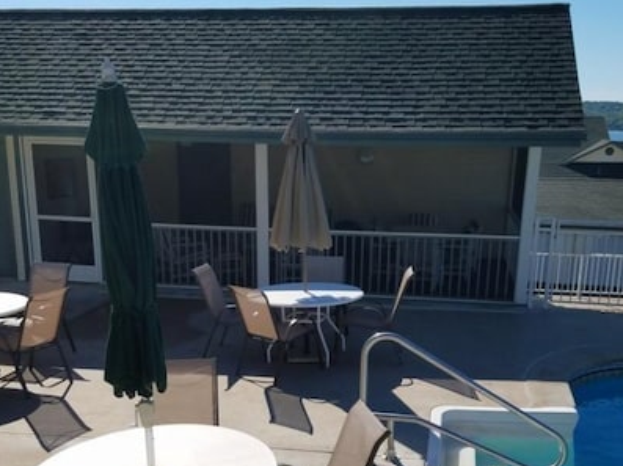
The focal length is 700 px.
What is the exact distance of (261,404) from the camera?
6.11 m

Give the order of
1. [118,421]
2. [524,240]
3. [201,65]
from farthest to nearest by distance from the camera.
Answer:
[201,65]
[524,240]
[118,421]

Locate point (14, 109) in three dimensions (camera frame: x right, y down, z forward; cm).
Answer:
(-429, -178, 1046)

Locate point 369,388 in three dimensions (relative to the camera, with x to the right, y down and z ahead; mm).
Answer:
(546, 1459, 6467)

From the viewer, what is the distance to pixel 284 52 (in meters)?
11.3

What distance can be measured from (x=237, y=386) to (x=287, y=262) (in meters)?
3.93

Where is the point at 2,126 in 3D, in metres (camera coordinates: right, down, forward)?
(-4.32, -1.48, 10.11)

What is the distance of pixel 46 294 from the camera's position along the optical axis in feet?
21.1

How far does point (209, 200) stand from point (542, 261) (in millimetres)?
6637

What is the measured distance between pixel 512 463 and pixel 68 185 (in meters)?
8.40

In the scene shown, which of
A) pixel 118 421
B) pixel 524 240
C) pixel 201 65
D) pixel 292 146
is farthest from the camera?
pixel 201 65

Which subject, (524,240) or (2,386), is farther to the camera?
(524,240)

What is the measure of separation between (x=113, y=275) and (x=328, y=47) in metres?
8.45

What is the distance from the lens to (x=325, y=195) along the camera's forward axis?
13285mm

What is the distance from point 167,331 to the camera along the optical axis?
328 inches

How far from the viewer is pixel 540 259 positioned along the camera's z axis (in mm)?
9815

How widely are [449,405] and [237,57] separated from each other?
23.6 ft

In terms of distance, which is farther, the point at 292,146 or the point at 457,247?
the point at 457,247

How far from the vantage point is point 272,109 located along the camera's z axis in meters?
10.00

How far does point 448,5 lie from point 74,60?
5.99 meters

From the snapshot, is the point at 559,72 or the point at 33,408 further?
the point at 559,72

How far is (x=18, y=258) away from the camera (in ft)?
35.2

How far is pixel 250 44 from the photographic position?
11.6 m
